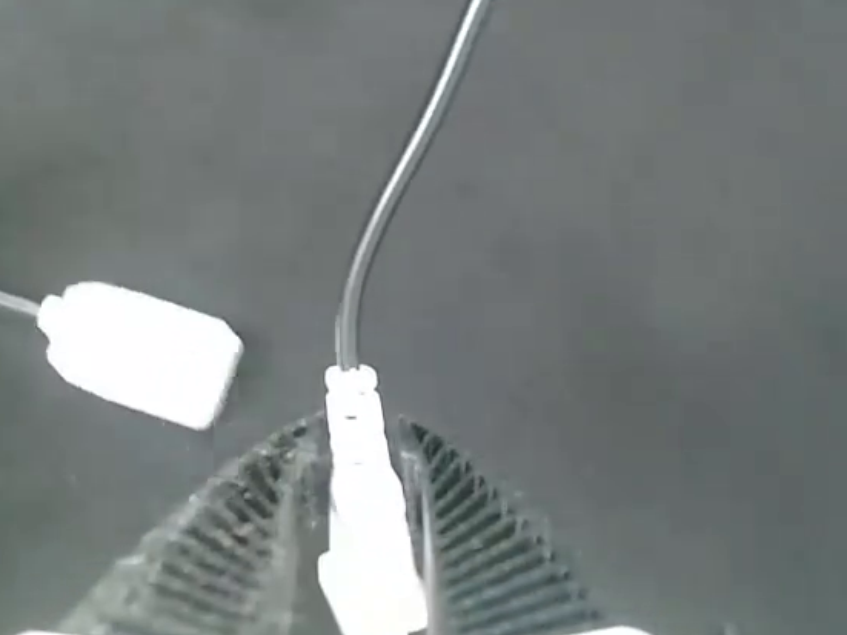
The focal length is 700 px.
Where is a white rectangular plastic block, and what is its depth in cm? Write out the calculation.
Location: (142, 352)
Endpoints: (38, 318), (229, 381)
Size in the image = √((229 − 38)² + (381 − 318)²) = 201 px
Real size ≈ 6.3 cm
Distance from the camera = focal length × real size / size in the image = 700 × 6.3 / 201 = 21.9 cm
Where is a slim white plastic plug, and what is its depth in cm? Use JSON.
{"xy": [365, 552], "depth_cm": 11.7}
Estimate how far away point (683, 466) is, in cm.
25.9
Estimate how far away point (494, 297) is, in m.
0.24
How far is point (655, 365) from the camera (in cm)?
24.9
